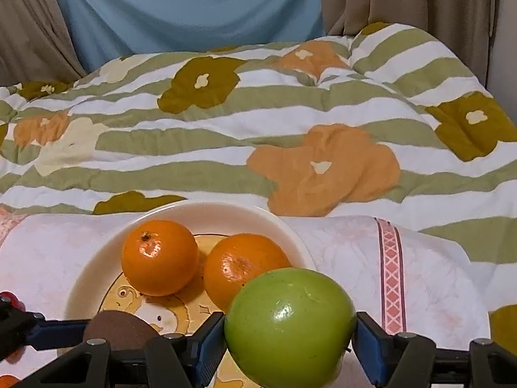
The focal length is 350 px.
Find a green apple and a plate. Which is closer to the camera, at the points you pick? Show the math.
Green apple: at (291, 321), depth: about 11.4 cm
Plate: at (102, 287), depth: about 26.8 cm
Compare the depths: 11.4 < 26.8
Closer to the camera: green apple
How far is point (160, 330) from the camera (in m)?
0.245
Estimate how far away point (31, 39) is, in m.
1.079
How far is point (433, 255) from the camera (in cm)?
26.1
